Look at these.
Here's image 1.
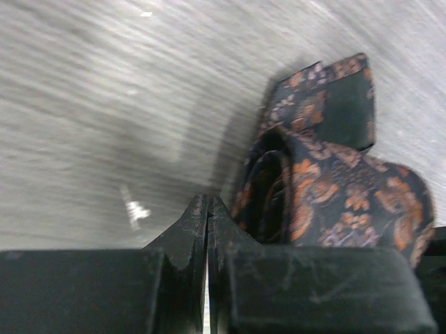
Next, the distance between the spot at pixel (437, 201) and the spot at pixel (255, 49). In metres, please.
0.231
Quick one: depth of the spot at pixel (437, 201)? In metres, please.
0.269
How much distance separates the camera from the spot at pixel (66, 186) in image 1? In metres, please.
0.119
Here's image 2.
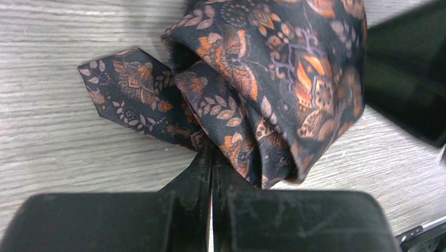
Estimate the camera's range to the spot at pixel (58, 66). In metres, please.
0.105
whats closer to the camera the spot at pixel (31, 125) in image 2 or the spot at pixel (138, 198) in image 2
spot at pixel (138, 198) in image 2
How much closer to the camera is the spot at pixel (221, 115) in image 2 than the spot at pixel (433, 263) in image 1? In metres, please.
0.036
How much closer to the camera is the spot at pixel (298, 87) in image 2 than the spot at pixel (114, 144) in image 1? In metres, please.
0.028
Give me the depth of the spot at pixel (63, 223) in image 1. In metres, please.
0.122
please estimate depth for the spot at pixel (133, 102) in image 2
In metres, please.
0.120
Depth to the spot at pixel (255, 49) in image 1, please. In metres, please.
0.141
